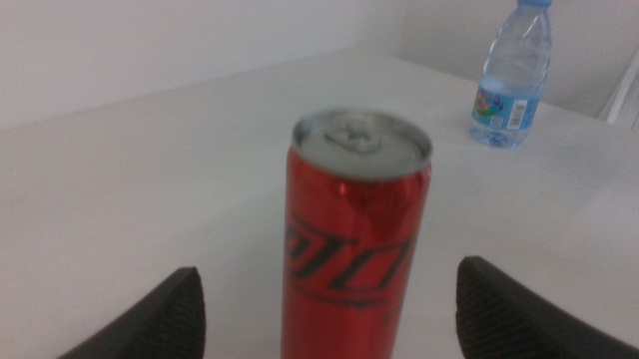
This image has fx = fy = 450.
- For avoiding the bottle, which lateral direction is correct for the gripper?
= left
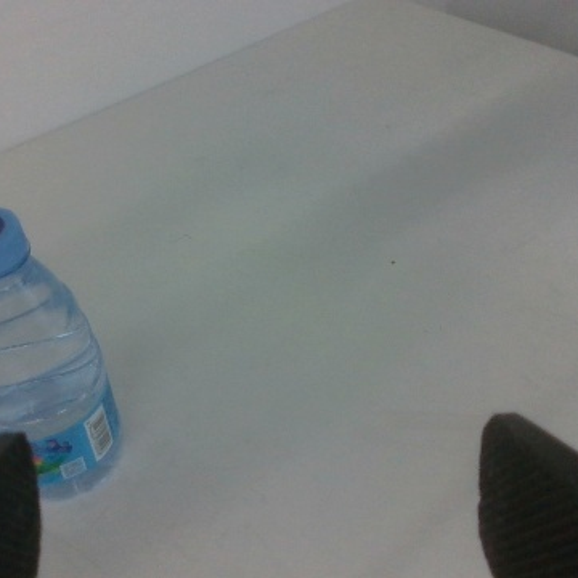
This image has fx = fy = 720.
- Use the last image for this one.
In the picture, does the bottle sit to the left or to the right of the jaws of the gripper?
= left
